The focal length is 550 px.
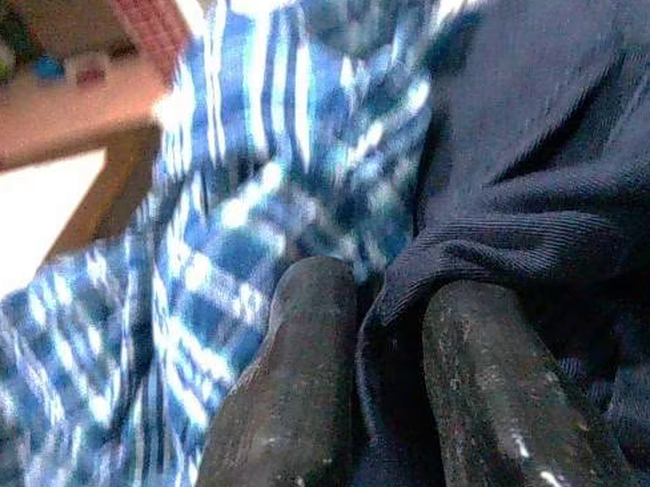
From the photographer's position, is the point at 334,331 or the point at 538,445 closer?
the point at 538,445

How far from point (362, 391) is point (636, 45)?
0.271 feet

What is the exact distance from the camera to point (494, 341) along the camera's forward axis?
0.069m

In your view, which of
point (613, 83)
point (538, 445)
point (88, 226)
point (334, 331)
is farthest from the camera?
point (88, 226)

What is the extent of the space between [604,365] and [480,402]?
0.044 meters

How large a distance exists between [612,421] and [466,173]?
2.23 inches

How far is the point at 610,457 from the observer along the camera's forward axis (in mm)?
55

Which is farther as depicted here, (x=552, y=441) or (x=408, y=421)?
(x=408, y=421)

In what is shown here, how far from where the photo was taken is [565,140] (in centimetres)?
10.0

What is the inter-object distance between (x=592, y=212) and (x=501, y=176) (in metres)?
0.024

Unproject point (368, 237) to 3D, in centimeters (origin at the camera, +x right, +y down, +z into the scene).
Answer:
(1.0, -0.1, 12.1)

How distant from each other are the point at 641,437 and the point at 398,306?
1.91 inches

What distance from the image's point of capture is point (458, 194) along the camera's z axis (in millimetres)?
115

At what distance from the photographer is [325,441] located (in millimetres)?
58

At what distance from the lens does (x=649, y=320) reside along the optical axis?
9.3 cm

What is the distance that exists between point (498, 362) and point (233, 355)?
6.4cm

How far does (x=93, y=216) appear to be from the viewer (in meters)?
0.720

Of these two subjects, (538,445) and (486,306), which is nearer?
(538,445)

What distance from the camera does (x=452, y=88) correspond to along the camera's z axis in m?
0.132

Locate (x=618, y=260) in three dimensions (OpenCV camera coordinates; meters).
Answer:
(0.044, 0.003, 0.077)

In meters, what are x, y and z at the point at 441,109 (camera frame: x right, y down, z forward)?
(0.029, -0.033, 0.131)

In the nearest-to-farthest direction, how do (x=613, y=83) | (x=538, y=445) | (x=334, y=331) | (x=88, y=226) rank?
(x=538, y=445), (x=334, y=331), (x=613, y=83), (x=88, y=226)

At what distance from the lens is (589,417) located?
59mm
